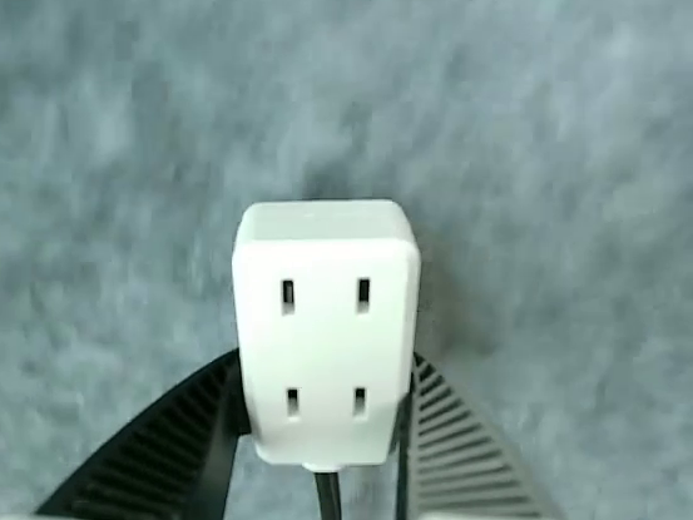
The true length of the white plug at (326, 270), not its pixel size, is 2.2 in.
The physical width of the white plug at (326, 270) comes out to 1.2 in.
